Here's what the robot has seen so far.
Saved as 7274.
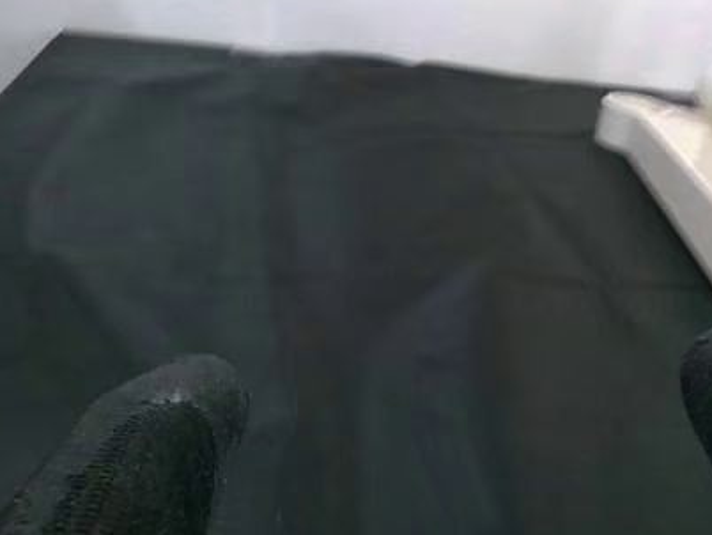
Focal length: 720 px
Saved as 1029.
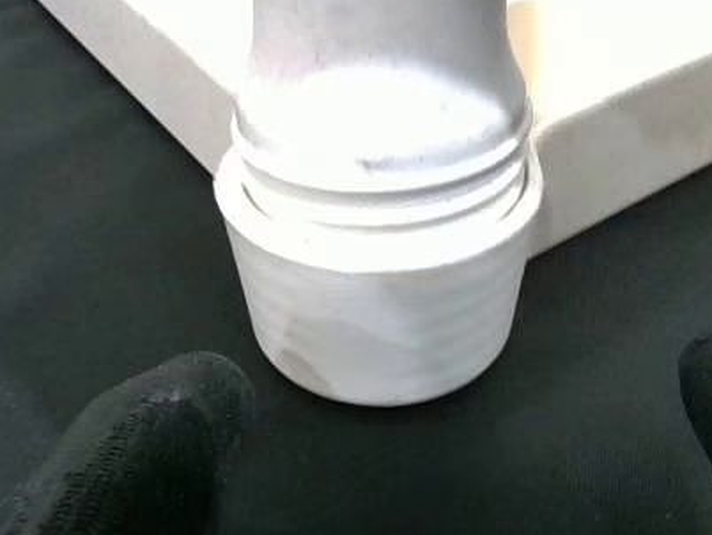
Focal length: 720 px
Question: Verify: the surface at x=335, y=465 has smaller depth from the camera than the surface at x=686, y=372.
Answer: Nope

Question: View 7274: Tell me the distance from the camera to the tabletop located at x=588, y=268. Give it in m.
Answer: 0.396 m

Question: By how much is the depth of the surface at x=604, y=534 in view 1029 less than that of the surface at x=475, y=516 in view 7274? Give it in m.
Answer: 0.126 m

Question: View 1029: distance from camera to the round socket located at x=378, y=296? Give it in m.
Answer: 0.115 m

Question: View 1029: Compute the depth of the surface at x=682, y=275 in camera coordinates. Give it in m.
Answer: 0.165 m

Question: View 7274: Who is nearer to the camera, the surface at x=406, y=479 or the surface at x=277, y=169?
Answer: The surface at x=406, y=479

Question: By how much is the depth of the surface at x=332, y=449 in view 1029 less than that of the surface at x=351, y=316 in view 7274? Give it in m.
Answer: 0.206 m

